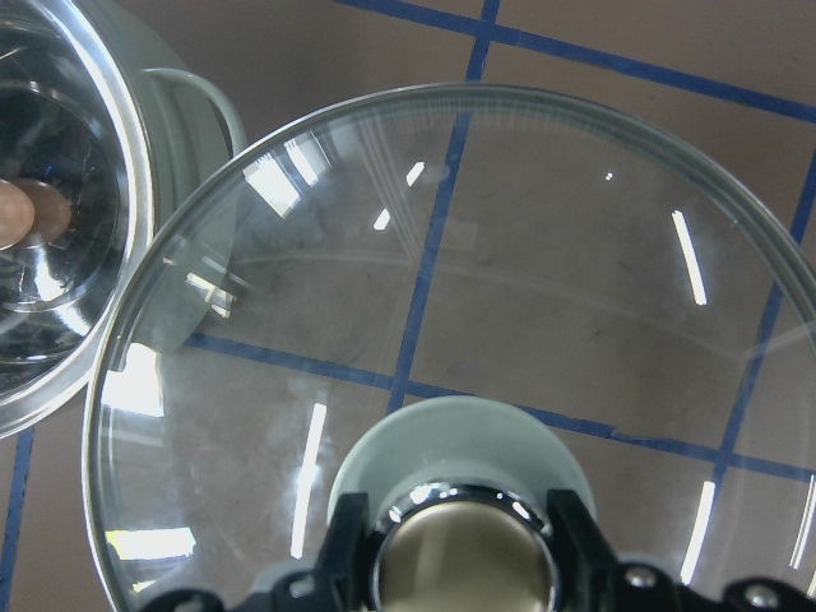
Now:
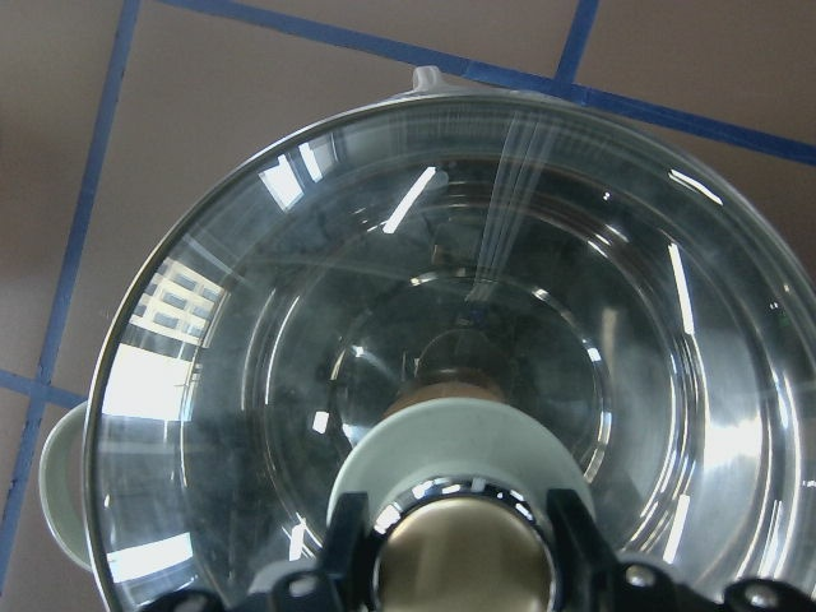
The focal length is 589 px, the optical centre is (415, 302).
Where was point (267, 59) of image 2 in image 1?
out of view
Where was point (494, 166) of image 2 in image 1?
out of view
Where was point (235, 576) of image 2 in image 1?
out of view
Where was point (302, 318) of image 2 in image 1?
out of view
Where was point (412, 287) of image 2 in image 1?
out of view
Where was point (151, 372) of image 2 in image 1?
out of view
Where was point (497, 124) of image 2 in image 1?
out of view
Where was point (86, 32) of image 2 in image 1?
out of view
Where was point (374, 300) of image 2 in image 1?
out of view
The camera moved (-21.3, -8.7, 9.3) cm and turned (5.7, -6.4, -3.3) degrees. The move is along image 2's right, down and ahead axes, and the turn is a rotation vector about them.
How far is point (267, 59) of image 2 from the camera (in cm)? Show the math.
Match in image 1: out of view, so can't triangulate
Depth by eye ≈ 32.2 cm
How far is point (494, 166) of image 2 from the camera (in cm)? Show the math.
Match in image 1: out of view, so can't triangulate
Depth by eye ≈ 20.5 cm
